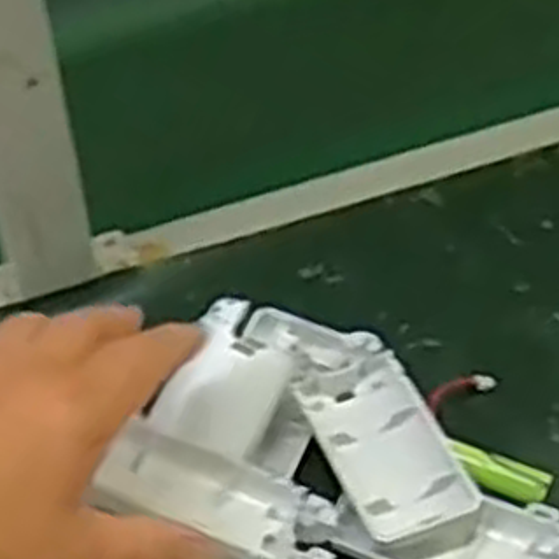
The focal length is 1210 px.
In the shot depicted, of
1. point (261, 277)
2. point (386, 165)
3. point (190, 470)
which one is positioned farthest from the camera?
point (386, 165)

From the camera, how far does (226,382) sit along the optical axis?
1.594 ft

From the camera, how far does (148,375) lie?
0.402 m

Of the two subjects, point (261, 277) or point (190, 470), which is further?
point (261, 277)

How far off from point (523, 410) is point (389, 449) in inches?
2.78

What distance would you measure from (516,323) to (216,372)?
147mm

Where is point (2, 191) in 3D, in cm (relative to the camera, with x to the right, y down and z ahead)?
(-11.8, -3.8, 51.0)

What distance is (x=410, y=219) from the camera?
595 millimetres

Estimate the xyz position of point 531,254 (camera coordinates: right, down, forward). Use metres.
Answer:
(0.117, -0.011, 0.579)

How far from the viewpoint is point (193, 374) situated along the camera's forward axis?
49.0 cm

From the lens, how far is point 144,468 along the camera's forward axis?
46.2cm

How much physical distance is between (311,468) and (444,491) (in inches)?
2.12

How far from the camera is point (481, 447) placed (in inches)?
19.43

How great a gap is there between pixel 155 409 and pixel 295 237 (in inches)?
5.44

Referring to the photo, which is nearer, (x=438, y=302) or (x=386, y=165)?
(x=438, y=302)

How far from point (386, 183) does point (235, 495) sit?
0.208m

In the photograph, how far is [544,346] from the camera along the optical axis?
545 millimetres

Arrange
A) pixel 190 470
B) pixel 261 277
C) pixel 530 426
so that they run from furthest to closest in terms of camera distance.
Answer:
pixel 261 277 → pixel 530 426 → pixel 190 470

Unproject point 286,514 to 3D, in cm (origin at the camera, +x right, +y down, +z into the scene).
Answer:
(0.3, 9.1, 46.7)

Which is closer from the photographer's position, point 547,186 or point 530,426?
point 530,426

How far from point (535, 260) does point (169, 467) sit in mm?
211

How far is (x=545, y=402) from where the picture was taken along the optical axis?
0.524 m

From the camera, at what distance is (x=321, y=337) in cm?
51.1
